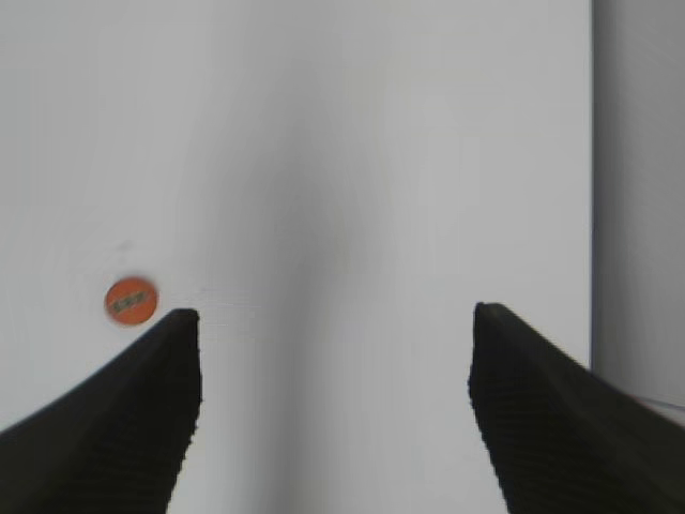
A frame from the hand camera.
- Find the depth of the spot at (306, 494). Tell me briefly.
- The depth of the spot at (306, 494) is 34.3 cm.
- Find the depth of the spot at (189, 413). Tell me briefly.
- The depth of the spot at (189, 413) is 11.0 cm.
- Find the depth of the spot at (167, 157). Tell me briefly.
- The depth of the spot at (167, 157) is 34.3 cm.
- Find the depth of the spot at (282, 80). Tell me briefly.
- The depth of the spot at (282, 80) is 36.6 cm.
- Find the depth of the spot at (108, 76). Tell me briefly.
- The depth of the spot at (108, 76) is 34.0 cm.
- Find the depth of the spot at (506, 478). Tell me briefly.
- The depth of the spot at (506, 478) is 10.3 cm.
